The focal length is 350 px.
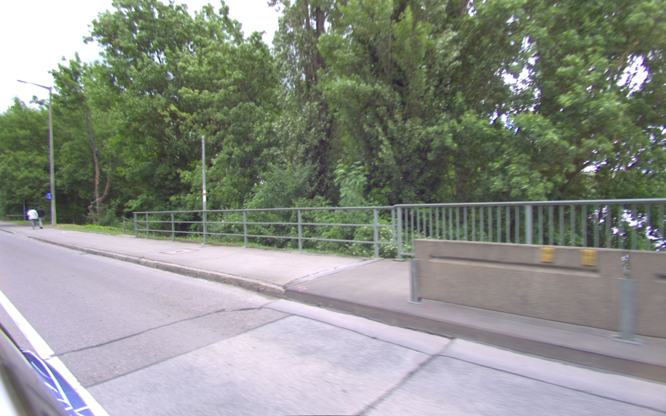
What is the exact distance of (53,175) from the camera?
32.9 m

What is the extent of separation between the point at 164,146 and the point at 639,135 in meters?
22.2

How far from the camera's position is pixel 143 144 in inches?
843

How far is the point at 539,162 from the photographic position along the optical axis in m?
9.35

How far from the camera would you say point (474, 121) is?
960 cm

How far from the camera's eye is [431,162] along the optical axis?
10839 mm

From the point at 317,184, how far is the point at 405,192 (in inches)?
218

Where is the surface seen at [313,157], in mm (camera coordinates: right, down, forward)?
(-664, -2156, 15649)

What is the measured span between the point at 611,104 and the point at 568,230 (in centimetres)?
387

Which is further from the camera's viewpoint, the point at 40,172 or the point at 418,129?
the point at 40,172

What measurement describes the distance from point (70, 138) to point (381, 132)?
39403 mm

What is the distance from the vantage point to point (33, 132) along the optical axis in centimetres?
3292

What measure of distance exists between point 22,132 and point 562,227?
41.5 m

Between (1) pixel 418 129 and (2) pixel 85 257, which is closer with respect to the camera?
(1) pixel 418 129

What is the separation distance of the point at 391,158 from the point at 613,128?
588 centimetres

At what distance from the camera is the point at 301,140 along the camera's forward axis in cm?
1586

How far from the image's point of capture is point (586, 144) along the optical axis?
28.5ft

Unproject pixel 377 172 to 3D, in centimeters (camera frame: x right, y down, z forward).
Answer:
(172, -113, 1190)

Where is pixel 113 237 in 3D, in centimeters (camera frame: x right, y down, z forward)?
(-1030, 142, 1662)

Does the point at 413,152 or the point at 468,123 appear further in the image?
the point at 413,152

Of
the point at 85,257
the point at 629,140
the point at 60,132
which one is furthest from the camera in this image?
the point at 60,132

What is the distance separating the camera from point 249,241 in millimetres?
12982

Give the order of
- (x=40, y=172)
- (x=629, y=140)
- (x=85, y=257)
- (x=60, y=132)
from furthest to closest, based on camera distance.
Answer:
(x=60, y=132) > (x=40, y=172) > (x=85, y=257) > (x=629, y=140)
